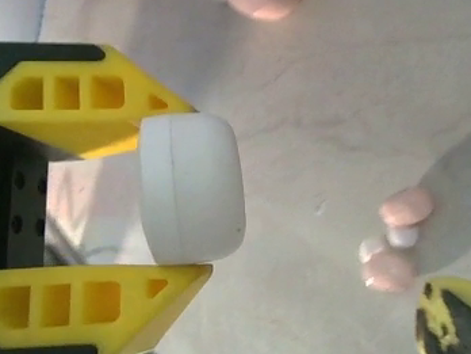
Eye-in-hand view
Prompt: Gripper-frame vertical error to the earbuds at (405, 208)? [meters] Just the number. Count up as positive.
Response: -0.064

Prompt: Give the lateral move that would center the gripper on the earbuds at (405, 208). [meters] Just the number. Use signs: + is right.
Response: 0.096

